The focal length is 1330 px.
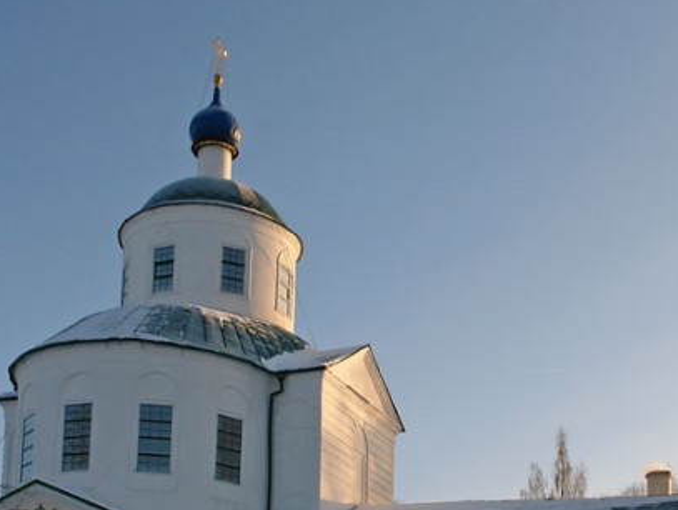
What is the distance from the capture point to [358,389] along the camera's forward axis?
113ft

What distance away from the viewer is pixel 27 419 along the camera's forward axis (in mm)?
31979

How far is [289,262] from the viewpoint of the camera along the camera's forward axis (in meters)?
37.4

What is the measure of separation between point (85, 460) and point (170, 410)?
86.3 inches

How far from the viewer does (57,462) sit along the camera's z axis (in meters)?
30.5

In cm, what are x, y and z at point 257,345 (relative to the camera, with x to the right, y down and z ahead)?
(-203, 227, 3323)

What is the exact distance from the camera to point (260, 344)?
110 feet

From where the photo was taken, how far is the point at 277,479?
104 feet

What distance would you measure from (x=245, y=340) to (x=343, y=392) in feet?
9.19

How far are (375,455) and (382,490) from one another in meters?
1.01

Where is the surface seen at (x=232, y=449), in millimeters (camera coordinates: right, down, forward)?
(-2504, 4573, 31307)

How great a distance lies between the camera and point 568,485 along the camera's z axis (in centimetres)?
5389

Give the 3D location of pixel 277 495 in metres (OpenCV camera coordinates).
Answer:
(-1.47, 5.75, 31.67)

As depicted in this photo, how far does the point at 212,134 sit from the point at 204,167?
3.20 ft

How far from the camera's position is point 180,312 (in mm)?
32433

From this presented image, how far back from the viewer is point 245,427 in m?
31.6

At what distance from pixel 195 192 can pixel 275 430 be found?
7492 millimetres

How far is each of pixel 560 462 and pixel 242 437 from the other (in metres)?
26.4
